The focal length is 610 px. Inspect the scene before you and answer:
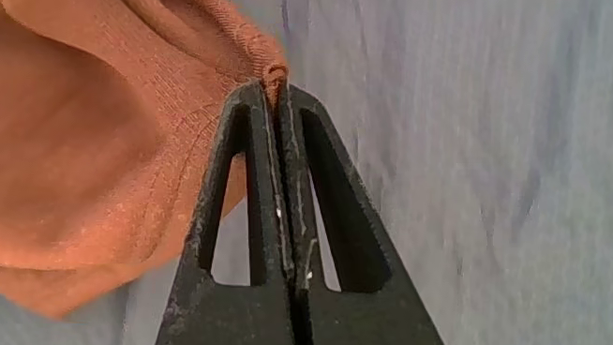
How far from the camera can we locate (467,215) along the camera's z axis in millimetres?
294

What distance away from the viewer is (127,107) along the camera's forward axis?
27.3 centimetres

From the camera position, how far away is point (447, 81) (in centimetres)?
29.8

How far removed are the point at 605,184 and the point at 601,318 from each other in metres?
0.059

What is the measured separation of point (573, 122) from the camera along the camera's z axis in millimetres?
295

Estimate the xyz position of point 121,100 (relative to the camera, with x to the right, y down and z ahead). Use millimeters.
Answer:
(-88, -34, 274)

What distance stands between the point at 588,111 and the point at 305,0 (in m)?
0.143

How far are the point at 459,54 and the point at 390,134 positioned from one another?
5.1 centimetres

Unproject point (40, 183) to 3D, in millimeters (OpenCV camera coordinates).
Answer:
(-125, 6, 270)

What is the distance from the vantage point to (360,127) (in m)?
0.297

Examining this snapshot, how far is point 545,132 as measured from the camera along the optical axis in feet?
0.967

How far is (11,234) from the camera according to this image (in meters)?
0.252

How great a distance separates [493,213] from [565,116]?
0.183 feet

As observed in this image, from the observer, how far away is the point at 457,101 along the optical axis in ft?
0.974

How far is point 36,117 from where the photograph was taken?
278mm

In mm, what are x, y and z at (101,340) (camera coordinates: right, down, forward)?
(-103, 84, 297)

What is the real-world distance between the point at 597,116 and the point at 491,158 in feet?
0.167
